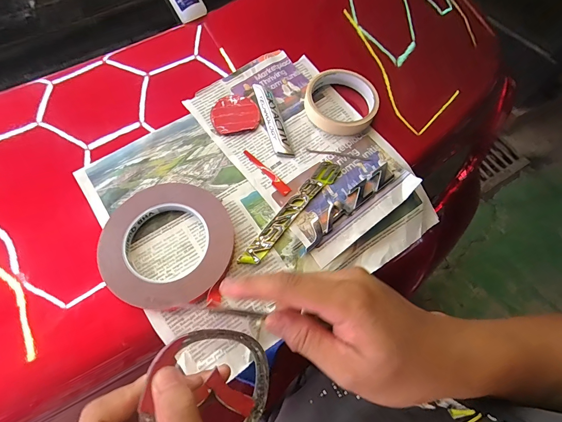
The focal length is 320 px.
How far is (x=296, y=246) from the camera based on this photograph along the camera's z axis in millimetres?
320

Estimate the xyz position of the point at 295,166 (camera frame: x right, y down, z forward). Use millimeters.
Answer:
(17, -51, 360)

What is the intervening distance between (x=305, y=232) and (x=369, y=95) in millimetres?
202

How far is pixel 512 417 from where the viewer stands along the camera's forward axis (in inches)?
8.71

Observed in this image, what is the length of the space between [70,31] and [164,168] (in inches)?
8.91

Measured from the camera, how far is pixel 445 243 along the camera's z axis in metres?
0.85

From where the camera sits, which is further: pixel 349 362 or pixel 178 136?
pixel 178 136

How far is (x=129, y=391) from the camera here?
202 millimetres

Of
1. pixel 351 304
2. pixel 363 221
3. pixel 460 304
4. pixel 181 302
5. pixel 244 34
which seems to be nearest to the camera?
pixel 351 304

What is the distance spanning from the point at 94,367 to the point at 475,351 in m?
0.50

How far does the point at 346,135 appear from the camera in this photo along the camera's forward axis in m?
0.38

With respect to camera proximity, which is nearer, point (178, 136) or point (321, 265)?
point (321, 265)

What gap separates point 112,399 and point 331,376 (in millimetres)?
139

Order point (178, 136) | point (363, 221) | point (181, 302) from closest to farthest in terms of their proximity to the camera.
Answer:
point (181, 302)
point (363, 221)
point (178, 136)

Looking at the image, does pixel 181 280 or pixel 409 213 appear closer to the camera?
pixel 181 280

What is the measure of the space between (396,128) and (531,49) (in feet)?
2.68

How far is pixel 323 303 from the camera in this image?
0.645ft

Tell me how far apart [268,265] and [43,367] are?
0.34 meters

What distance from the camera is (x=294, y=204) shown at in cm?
33.5

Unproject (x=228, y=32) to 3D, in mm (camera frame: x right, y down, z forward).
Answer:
(-316, -1069, 1889)

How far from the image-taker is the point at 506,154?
5.828 feet

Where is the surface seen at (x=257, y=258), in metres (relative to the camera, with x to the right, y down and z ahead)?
(-0.023, 0.047, 0.310)

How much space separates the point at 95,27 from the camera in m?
0.41
